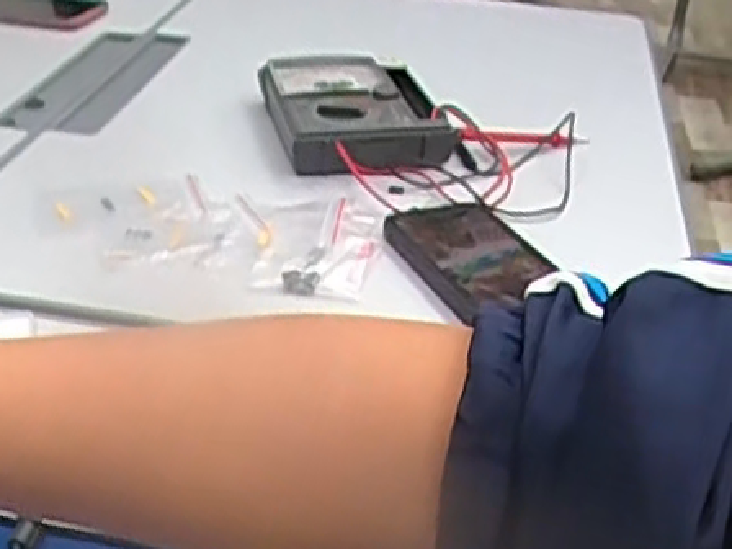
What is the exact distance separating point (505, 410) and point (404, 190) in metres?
0.444

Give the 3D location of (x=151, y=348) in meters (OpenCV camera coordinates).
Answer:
(-0.060, 0.021, 0.277)

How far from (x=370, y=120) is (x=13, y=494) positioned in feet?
1.596

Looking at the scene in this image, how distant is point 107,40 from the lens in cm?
93.7

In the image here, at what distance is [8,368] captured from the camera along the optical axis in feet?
0.921

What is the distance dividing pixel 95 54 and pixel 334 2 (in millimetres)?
280

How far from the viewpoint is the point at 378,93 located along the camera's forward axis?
76.0 centimetres

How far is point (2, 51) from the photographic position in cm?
96.3

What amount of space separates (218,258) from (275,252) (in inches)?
1.41

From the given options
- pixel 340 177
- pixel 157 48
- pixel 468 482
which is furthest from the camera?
pixel 157 48

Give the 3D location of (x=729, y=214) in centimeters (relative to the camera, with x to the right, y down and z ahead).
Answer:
(63.4, -10.4, 176.5)

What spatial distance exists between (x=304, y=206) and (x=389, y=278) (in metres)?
0.101

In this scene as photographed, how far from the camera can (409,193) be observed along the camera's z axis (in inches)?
27.43

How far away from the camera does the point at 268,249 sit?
24.62 inches

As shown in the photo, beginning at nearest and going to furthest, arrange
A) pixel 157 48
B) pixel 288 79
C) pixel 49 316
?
pixel 49 316 < pixel 288 79 < pixel 157 48

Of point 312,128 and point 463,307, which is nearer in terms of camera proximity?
point 463,307

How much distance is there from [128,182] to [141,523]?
433 mm

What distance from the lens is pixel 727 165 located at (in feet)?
5.618

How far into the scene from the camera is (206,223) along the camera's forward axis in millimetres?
648

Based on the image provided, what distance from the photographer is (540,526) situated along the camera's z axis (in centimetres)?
26.0

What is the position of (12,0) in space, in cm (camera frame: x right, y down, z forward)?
(-34.6, -26.8, 96.9)

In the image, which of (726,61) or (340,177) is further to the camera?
(726,61)

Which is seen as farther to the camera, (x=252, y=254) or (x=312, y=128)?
(x=312, y=128)
